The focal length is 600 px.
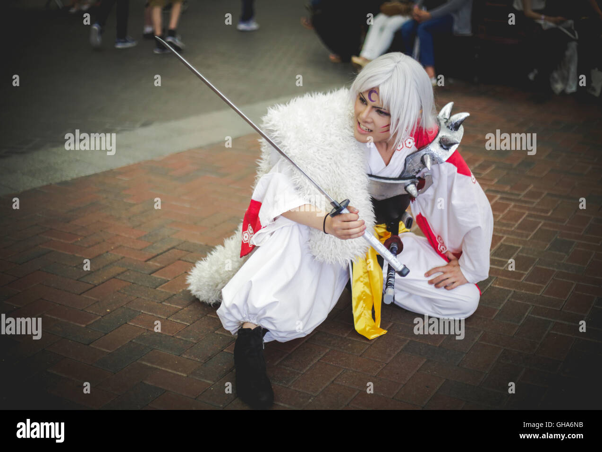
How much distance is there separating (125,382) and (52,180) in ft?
8.49

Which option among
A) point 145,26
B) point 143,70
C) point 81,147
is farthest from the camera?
point 145,26

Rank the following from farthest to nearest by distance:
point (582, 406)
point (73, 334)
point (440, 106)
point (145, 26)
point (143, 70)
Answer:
point (145, 26), point (143, 70), point (440, 106), point (73, 334), point (582, 406)

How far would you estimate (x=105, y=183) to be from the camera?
4622mm

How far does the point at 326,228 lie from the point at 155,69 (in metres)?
5.80

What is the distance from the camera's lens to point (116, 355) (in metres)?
2.74

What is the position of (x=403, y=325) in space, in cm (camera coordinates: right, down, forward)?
(51, 50, 301)

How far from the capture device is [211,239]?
3817 mm

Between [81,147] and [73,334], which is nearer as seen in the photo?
[73,334]

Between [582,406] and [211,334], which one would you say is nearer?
[582,406]

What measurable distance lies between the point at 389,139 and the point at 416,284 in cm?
77

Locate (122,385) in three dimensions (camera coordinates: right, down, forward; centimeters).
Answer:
(-75, 67, 255)

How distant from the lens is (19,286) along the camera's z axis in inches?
129

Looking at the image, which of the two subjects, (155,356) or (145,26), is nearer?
(155,356)

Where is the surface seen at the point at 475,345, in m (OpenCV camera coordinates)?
(0.83, 0.56, 2.85)

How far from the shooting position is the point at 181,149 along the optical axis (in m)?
5.37

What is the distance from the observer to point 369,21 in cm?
786

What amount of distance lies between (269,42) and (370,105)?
22.8ft

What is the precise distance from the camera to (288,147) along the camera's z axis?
2.59 metres

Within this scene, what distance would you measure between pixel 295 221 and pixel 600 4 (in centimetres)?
600

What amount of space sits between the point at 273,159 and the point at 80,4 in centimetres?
932

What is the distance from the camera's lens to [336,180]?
2.62 meters

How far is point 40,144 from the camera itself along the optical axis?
209 inches
